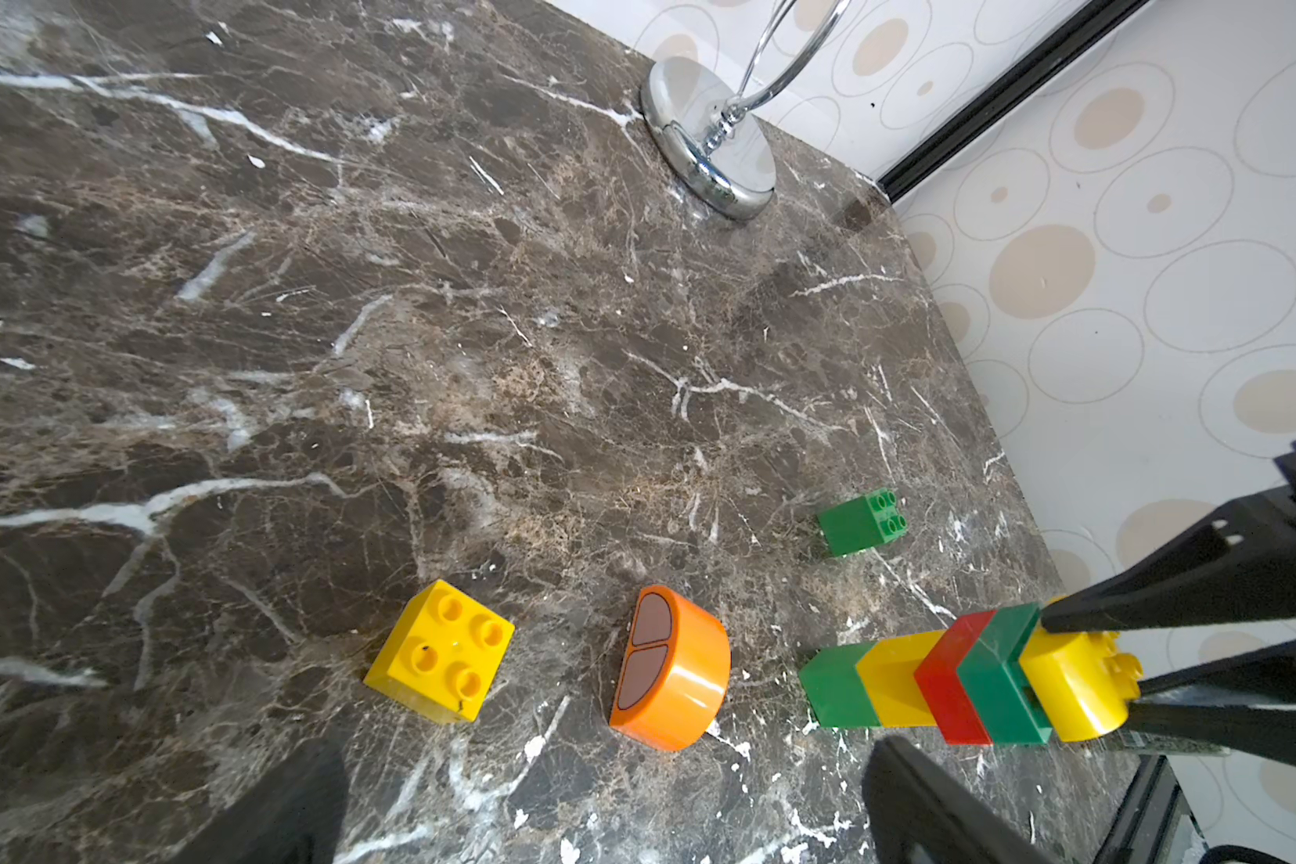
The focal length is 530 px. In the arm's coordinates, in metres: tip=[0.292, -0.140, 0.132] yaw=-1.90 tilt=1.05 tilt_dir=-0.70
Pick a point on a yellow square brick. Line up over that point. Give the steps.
Yellow square brick: at (444, 650)
Where the gripper would land: (416, 763)
Offset right in the picture ≈ -0.007 m (measured parallel to the ground, though from here the point appears right of the landing spot)
Offset up in the picture ≈ 0.030 m
Picture right, in the arm's axes = (cos(yaw), sin(yaw)) = (cos(-1.90), sin(-1.90)) = (-0.323, -0.946)
Picture up, in the arm's axes = (-sin(yaw), cos(yaw)) = (0.946, -0.323)
Move = offset right · picture right + offset up · picture up = -0.007 · (-0.323, -0.946) + 0.030 · (0.946, -0.323) = (0.031, -0.003) m
New position = tip + move = (0.292, -0.140) + (0.031, -0.003) = (0.323, -0.143) m
Length of the move = √(0.031² + (-0.003)²) = 0.031 m
Lined up before moving (within 0.02 m)? 0.031 ≥ 0.02, so no
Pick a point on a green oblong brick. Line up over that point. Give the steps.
Green oblong brick: at (991, 676)
Where the gripper would land: (416, 763)
Offset right in the picture ≈ 0.202 m
Offset up in the picture ≈ 0.030 m
Picture right, in the arm's axes = (cos(yaw), sin(yaw)) = (cos(-1.90), sin(-1.90)) = (-0.323, -0.946)
Picture up, in the arm's axes = (-sin(yaw), cos(yaw)) = (0.946, -0.323)
Move = offset right · picture right + offset up · picture up = 0.202 · (-0.323, -0.946) + 0.030 · (0.946, -0.323) = (-0.037, -0.201) m
New position = tip + move = (0.292, -0.140) + (-0.037, -0.201) = (0.255, -0.341) m
Length of the move = √((-0.037)² + (-0.201)²) = 0.204 m
Lined up before moving (within 0.02 m)? 0.204 ≥ 0.02, so no
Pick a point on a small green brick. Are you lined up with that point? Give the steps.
Small green brick: at (866, 523)
Where the gripper would land: (416, 763)
Offset right in the picture ≈ 0.264 m
Offset up in the picture ≈ 0.131 m
Picture right, in the arm's axes = (cos(yaw), sin(yaw)) = (cos(-1.90), sin(-1.90)) = (-0.323, -0.946)
Picture up, in the arm's axes = (-sin(yaw), cos(yaw)) = (0.946, -0.323)
Move = offset right · picture right + offset up · picture up = 0.264 · (-0.323, -0.946) + 0.131 · (0.946, -0.323) = (0.039, -0.292) m
New position = tip + move = (0.292, -0.140) + (0.039, -0.292) = (0.331, -0.432) m
Length of the move = √(0.039² + (-0.292)²) = 0.295 m
Lined up (within 0.02 m)? 0.295 ≥ 0.02, so no
